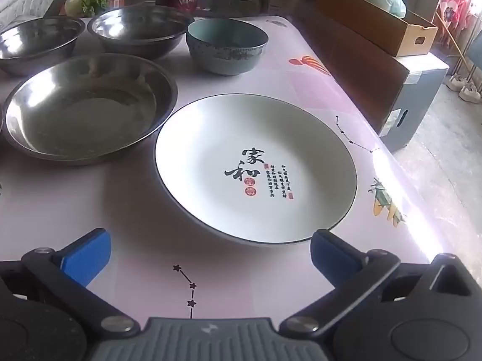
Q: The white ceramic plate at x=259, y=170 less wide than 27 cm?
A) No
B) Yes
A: B
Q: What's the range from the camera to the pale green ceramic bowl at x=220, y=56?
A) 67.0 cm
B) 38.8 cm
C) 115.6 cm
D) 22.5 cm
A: B
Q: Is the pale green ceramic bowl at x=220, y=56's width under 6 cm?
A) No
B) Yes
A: A
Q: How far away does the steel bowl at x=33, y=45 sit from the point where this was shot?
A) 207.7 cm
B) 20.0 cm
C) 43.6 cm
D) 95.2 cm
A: C
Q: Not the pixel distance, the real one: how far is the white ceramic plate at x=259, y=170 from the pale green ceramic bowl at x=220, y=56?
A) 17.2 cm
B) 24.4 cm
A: A
